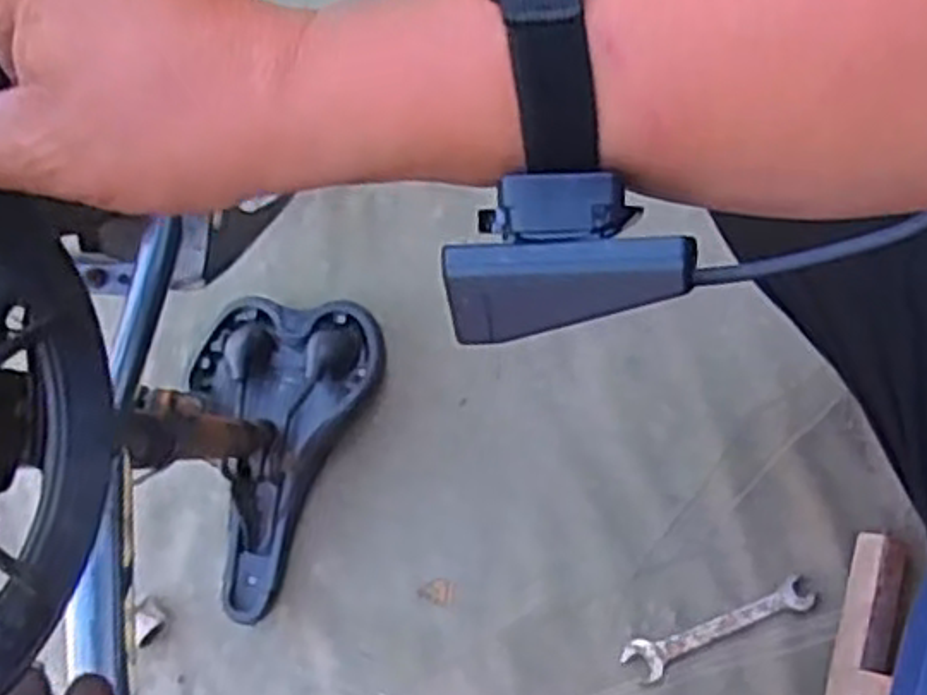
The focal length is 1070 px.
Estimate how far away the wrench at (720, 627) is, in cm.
80.7
